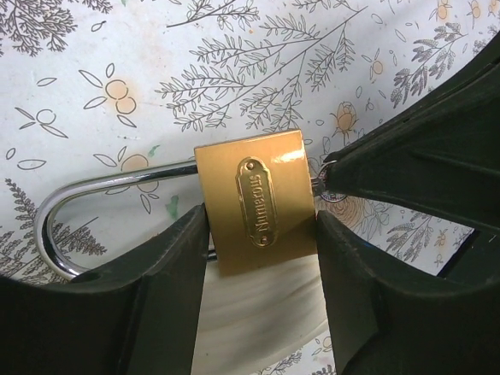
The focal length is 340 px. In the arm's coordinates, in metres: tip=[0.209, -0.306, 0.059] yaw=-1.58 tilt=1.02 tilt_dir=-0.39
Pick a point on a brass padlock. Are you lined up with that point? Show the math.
Brass padlock: at (255, 192)
Going straight down, the gripper lands at: (263, 216)
Gap right in the image ≈ -0.009 m
Gap up in the image ≈ 0.011 m
Image right, in the arm's axes = (cos(yaw), sin(yaw)) = (cos(-1.58), sin(-1.58)) = (-0.009, -1.000)
Image up, in the arm's axes = (-sin(yaw), cos(yaw)) = (1.000, -0.009)
Move = gap right × image right + gap up × image up = -0.009 × (-0.009, -1.000) + 0.011 × (1.000, -0.009) = (0.011, 0.009) m
Goal = tip + move = (0.209, -0.306) + (0.011, 0.009) = (0.220, -0.297) m
Distance to move = √(0.011² + 0.009²) = 0.014 m
Lined up (within 0.02 m)? 0.014 < 0.02, so yes
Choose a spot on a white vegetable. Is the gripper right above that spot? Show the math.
White vegetable: at (257, 311)
Going straight down, the gripper lands at: (263, 216)
Gap right in the image ≈ 0.006 m
Gap up in the image ≈ -0.049 m
Image right, in the arm's axes = (cos(yaw), sin(yaw)) = (cos(-1.58), sin(-1.58)) = (-0.009, -1.000)
Image up, in the arm's axes = (-sin(yaw), cos(yaw)) = (1.000, -0.009)
Move = gap right × image right + gap up × image up = 0.006 × (-0.009, -1.000) + (-0.049) × (1.000, -0.009) = (-0.049, -0.006) m
Goal = tip + move = (0.209, -0.306) + (-0.049, -0.006) = (0.160, -0.312) m
Distance to move = √((-0.049)² + (-0.006)²) = 0.049 m
Lined up (within 0.02 m)? 0.049 ≥ 0.02, so no
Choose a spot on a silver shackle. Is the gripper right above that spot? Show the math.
Silver shackle: at (44, 220)
Going straight down, the gripper lands at: (263, 216)
Gap right in the image ≈ -0.085 m
Gap up in the image ≈ -0.002 m
Image right, in the arm's axes = (cos(yaw), sin(yaw)) = (cos(-1.58), sin(-1.58)) = (-0.009, -1.000)
Image up, in the arm's axes = (-sin(yaw), cos(yaw)) = (1.000, -0.009)
Move = gap right × image right + gap up × image up = -0.085 × (-0.009, -1.000) + (-0.002) × (1.000, -0.009) = (-0.001, 0.085) m
Goal = tip + move = (0.209, -0.306) + (-0.001, 0.085) = (0.208, -0.221) m
Distance to move = √((-0.001)² + 0.085²) = 0.085 m
Lined up (within 0.02 m)? 0.085 ≥ 0.02, so no
